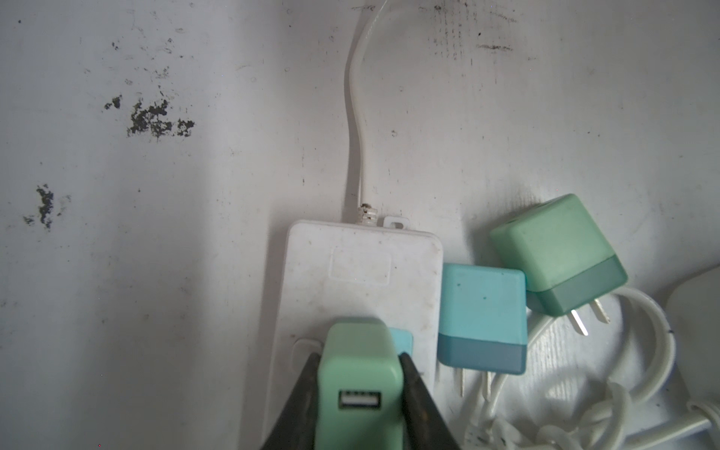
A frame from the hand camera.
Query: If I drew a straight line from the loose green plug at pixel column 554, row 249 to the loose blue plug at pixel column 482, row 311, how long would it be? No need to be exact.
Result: 2 inches
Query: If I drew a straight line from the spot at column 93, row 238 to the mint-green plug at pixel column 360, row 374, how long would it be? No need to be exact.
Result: 8 inches
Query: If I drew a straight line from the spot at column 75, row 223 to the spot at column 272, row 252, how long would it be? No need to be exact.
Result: 5 inches
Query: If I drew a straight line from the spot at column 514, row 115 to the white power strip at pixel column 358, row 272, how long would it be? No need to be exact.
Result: 5 inches
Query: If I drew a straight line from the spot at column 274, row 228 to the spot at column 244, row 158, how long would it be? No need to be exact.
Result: 2 inches
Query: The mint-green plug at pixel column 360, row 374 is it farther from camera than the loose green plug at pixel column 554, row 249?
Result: No
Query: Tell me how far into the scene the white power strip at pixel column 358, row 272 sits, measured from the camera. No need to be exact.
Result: 5 inches
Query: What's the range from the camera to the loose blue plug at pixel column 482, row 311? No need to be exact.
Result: 5 inches
